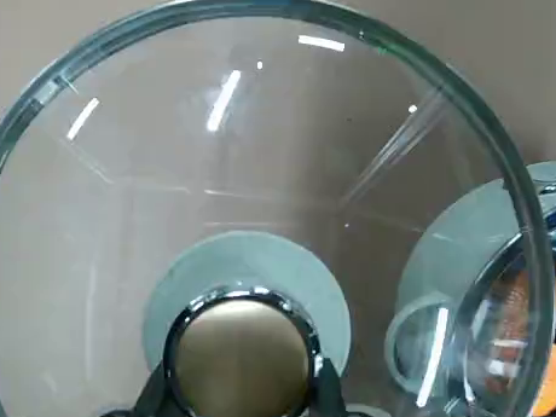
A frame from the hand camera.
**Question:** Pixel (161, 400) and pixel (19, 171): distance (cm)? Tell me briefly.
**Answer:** Approximately 13.6cm.

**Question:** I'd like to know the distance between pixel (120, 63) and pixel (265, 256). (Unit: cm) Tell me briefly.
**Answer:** ~10.6cm

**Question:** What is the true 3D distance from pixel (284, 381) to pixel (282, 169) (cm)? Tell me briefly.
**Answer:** approx 29.0cm

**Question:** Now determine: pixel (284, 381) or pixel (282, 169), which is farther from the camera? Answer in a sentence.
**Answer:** I'd go with pixel (282, 169).

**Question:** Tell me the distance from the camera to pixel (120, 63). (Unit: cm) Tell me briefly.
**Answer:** 19.5cm.

